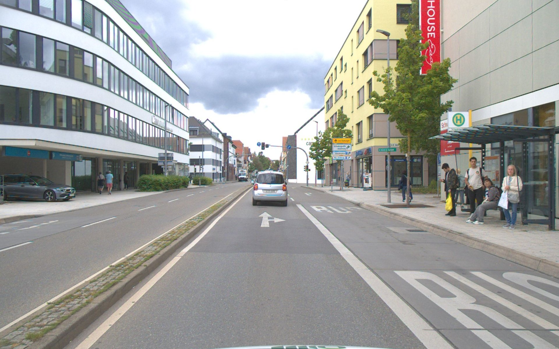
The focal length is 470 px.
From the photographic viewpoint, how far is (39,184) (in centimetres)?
2642

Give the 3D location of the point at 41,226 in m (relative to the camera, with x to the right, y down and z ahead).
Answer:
(-7.66, 1.65, 14.84)

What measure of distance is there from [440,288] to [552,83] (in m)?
10.9

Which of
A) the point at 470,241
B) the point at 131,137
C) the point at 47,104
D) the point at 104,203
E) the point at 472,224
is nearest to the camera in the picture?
the point at 470,241

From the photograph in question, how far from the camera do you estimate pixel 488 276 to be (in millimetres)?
7229

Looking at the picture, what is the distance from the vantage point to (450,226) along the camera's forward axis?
1261 centimetres

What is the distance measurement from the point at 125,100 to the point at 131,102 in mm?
2684

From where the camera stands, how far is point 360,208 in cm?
2179

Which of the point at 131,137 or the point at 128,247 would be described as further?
the point at 131,137

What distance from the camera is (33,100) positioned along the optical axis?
32.4 metres

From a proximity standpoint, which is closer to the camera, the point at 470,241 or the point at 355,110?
the point at 470,241

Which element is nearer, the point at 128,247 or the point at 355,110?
the point at 128,247

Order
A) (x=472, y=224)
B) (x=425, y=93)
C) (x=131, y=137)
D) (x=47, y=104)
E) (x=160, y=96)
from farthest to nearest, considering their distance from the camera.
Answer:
(x=160, y=96), (x=131, y=137), (x=47, y=104), (x=425, y=93), (x=472, y=224)

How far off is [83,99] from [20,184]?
1143 cm

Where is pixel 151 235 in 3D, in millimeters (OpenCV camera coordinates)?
(-3261, 1503, 11592)

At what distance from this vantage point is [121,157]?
4011cm

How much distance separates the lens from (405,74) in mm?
19587

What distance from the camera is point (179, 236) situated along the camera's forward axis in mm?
10213

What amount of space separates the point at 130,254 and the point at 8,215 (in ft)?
41.8

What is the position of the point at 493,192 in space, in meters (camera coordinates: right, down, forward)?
(5.81, 0.56, 13.05)

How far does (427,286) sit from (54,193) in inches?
972

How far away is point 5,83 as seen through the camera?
30.5 metres

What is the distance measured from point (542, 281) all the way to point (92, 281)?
6.33 meters
